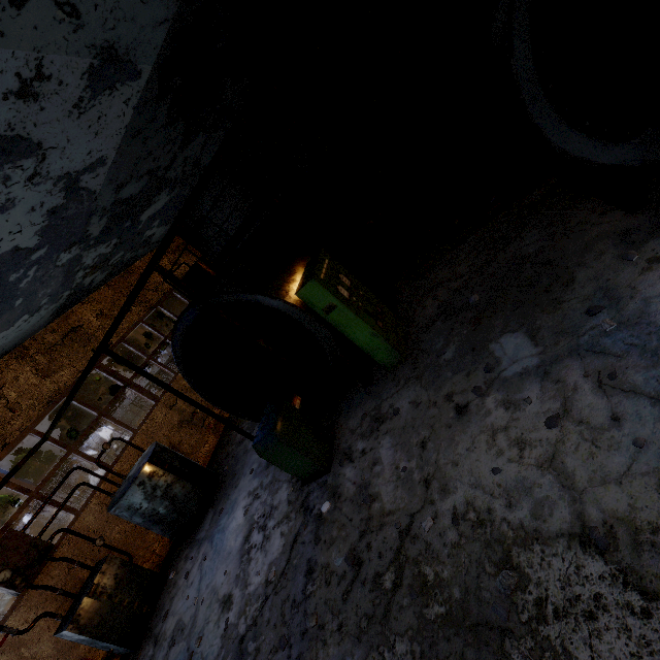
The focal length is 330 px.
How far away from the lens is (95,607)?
7.33 metres

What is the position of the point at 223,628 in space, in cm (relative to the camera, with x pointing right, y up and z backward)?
(-182, -509, -563)

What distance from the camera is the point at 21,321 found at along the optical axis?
8.98 m

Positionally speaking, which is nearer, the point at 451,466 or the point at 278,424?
the point at 451,466

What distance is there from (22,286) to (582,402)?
10.9 m

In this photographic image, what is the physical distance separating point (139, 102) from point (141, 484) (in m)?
8.87

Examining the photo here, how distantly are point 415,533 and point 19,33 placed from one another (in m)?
7.43

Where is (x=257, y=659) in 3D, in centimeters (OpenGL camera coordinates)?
(-102, -465, -465)

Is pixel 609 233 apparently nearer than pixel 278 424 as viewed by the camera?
Yes

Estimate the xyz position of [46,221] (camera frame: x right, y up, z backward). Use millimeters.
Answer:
(-5814, 2234, -6777)

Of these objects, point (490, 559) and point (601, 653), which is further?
point (490, 559)

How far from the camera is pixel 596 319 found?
12.8ft

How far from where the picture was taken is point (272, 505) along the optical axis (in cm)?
683

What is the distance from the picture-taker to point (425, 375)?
223 inches

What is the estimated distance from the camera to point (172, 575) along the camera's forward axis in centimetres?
838

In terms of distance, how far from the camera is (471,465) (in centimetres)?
398

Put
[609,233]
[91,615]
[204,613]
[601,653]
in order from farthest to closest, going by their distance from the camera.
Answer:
1. [91,615]
2. [204,613]
3. [609,233]
4. [601,653]

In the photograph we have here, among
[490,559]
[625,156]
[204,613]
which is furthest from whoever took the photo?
[204,613]

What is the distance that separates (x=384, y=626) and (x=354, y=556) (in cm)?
90

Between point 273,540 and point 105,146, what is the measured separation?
8.43 meters

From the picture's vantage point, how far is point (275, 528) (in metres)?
6.26

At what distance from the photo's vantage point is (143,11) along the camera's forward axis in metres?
5.13

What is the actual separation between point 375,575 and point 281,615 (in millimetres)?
1892
